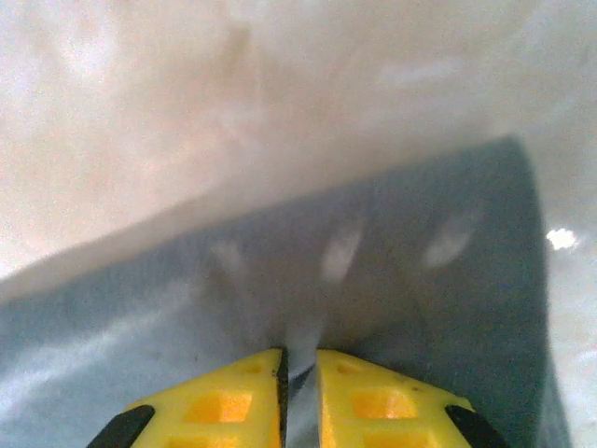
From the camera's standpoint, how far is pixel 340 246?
0.078 meters

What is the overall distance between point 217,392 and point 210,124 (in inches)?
2.04

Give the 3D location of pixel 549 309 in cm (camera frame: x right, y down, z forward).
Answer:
(5.3, 1.7, 7.7)

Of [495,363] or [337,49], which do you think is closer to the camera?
[337,49]

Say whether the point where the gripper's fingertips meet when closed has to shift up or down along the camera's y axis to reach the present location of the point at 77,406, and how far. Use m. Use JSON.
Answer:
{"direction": "down", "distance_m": 0.025}

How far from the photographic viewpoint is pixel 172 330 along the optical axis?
0.324 ft

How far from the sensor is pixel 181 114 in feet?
0.234

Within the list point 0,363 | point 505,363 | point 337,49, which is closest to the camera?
point 337,49

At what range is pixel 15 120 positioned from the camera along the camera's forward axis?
7.8cm

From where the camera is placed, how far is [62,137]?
78 mm

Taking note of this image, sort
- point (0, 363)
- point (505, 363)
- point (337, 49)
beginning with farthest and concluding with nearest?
1. point (0, 363)
2. point (505, 363)
3. point (337, 49)

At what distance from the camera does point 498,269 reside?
74 mm

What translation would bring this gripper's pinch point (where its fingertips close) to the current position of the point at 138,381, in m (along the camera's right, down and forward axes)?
(-0.050, 0.012, 0.018)

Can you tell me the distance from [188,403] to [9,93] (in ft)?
0.239

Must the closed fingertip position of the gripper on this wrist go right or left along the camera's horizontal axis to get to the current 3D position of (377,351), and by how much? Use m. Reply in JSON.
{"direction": "right", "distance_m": 0.019}

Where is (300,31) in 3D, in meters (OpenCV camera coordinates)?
(0.000, -0.033, 0.061)

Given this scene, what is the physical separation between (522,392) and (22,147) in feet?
0.425

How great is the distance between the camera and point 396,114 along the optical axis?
2.54 inches

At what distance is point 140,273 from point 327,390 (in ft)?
0.177

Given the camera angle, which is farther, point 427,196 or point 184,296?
point 184,296

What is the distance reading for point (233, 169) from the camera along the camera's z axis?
75 mm

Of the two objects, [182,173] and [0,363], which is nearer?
[182,173]

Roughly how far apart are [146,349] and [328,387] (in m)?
0.060

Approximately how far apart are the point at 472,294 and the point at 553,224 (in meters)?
0.021

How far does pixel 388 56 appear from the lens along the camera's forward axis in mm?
61

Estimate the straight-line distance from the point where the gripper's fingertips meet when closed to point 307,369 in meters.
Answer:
0.003

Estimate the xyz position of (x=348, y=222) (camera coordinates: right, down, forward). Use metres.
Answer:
(0.010, -0.001, 0.076)
